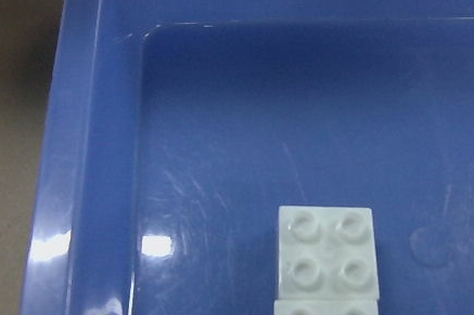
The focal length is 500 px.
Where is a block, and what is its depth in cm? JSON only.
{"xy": [327, 258], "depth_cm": 16.5}
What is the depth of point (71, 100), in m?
0.176
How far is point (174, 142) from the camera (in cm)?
20.5
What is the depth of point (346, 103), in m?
0.219
